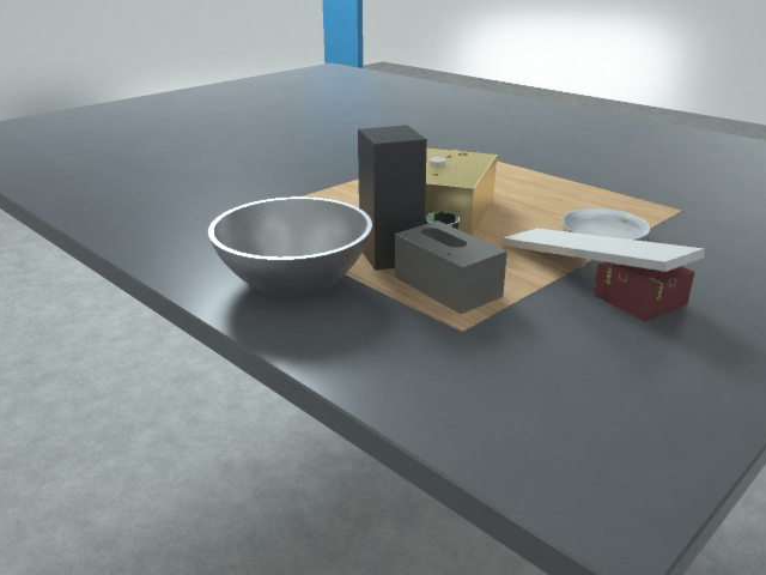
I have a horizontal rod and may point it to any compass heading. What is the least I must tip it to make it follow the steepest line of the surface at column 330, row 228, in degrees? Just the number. 58
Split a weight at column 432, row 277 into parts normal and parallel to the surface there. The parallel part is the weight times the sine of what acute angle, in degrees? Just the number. 90
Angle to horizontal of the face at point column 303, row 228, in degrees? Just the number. 56
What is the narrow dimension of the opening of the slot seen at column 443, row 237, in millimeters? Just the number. 22
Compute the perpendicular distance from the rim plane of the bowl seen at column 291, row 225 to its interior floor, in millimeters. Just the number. 61
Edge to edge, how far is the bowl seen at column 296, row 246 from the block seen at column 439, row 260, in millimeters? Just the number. 26
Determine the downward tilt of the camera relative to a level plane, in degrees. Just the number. 27
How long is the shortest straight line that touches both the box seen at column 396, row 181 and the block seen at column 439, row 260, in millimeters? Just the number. 6
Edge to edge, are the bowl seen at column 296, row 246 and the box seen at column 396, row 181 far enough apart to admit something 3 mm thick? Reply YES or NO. YES
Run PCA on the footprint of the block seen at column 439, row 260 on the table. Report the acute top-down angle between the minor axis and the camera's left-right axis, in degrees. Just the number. 38
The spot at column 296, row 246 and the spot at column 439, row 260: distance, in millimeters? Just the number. 188
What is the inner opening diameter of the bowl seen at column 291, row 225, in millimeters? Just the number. 159
